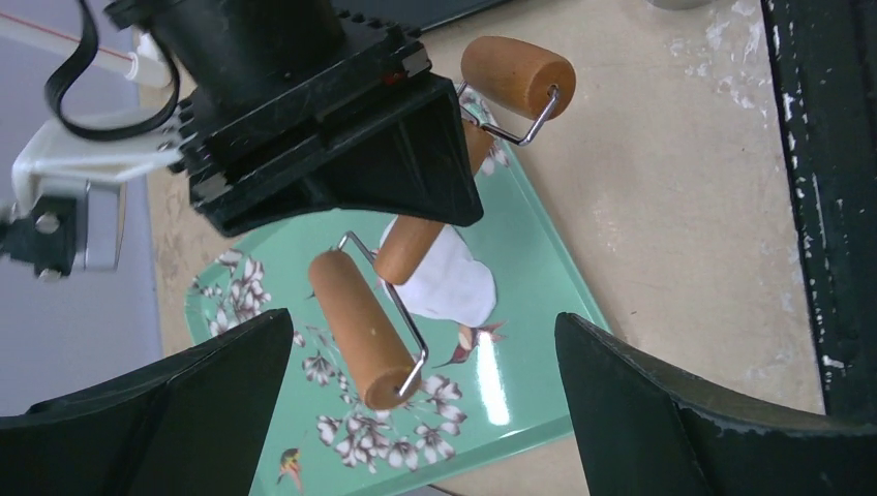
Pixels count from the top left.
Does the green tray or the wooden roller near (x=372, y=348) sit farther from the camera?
The green tray.
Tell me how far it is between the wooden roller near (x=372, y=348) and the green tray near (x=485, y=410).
About 21 centimetres.
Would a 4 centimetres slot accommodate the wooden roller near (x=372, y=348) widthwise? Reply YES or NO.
YES.
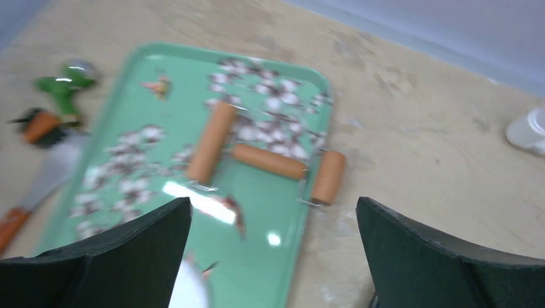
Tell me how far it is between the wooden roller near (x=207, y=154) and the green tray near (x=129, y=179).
About 12 centimetres.
